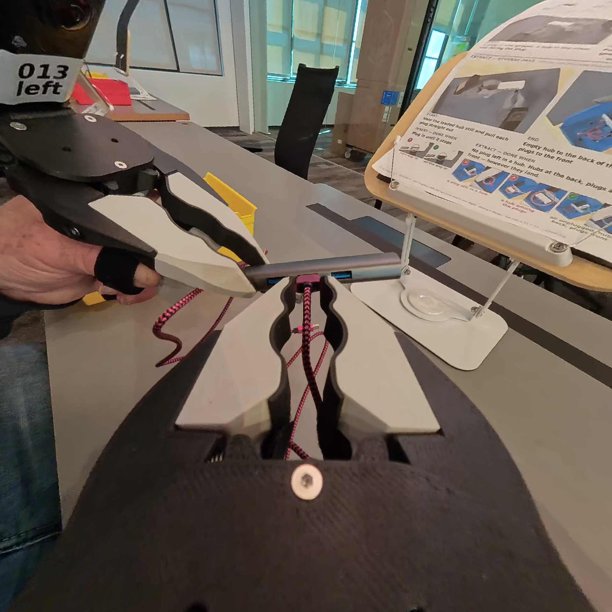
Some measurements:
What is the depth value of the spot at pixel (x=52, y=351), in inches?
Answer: 12.4
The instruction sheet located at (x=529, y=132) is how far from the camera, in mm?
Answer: 292
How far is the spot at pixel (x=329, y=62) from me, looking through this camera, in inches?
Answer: 189.7
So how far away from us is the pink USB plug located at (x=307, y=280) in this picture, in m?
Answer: 0.141
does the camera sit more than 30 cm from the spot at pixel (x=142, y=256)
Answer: No
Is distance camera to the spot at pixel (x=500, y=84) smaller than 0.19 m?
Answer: No
